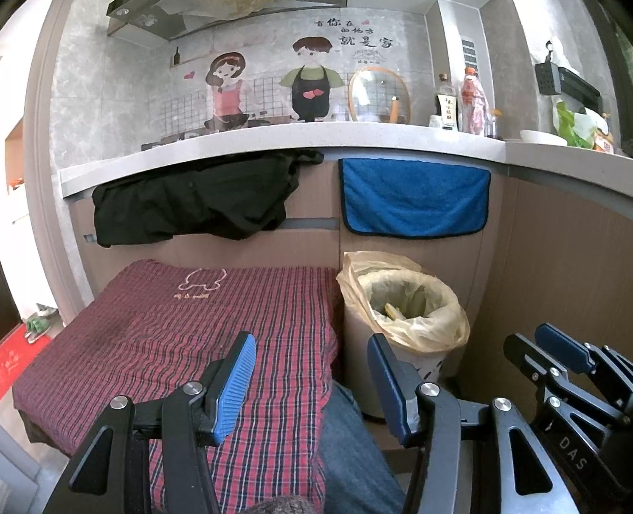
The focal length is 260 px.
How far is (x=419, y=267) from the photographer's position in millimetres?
607

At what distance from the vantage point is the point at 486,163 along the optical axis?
500 millimetres

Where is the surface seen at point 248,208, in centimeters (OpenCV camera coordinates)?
(-14.7, -10.7, 55.0)

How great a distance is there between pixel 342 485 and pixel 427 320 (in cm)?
29.0

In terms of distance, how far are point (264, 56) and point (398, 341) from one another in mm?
1213

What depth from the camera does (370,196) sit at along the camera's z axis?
1.789 feet

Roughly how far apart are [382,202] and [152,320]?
53.8 centimetres

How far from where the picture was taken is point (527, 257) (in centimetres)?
43.5

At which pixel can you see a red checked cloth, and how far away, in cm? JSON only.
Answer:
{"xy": [174, 335], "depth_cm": 39.1}

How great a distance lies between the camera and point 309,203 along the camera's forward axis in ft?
1.896

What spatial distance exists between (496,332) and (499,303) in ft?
0.257

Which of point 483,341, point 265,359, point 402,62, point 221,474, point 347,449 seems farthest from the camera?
point 402,62

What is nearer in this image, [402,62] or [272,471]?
[272,471]

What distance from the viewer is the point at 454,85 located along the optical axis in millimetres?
675

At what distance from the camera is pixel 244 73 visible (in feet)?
3.076

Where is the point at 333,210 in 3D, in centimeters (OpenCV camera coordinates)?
(3.8, -10.5, 58.0)

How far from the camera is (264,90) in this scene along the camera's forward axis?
0.969m

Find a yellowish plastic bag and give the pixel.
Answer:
(403,318)

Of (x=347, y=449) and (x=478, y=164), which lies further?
(x=478, y=164)
